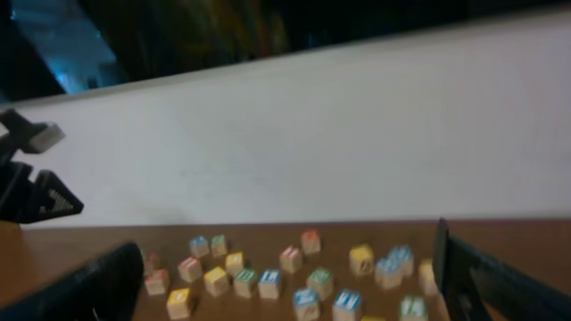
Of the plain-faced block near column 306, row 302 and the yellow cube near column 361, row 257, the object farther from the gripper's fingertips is the yellow cube.
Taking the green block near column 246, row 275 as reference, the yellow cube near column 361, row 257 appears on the right side in the photo.
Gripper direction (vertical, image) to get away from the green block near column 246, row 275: up.
